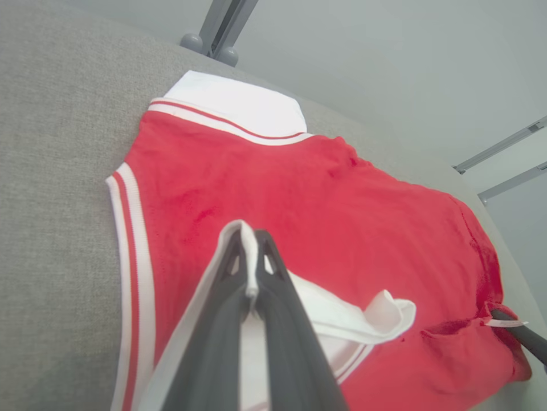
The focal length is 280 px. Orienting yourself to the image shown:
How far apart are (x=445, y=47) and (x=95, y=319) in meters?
0.802

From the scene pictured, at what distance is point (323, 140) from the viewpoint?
0.265 m

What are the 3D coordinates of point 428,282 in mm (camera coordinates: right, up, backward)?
(150, -74, -272)

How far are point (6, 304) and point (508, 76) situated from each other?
1022mm

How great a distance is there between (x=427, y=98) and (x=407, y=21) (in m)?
0.250

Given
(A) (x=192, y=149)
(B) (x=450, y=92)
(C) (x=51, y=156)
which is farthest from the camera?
(B) (x=450, y=92)

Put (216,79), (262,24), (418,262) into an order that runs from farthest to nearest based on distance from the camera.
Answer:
1. (262,24)
2. (418,262)
3. (216,79)

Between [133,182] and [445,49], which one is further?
[445,49]

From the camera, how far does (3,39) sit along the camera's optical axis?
0.537 feet

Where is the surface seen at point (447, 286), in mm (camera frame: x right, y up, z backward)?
(174, -81, -282)

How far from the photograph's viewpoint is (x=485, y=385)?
0.233 metres

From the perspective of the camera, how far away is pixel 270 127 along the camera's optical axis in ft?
0.827

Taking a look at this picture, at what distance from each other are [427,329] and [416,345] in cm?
2.6

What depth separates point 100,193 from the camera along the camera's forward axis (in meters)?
0.147

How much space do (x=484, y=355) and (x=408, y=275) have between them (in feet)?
0.296

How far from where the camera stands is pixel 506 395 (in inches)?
11.46

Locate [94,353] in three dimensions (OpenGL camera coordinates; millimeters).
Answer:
(-77, -64, -112)

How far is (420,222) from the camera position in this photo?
323 millimetres

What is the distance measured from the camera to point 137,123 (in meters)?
0.186

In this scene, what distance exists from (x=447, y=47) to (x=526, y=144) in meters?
0.614

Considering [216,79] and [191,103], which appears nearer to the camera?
[191,103]

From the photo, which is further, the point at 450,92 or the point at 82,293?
the point at 450,92

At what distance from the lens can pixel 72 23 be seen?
209 mm
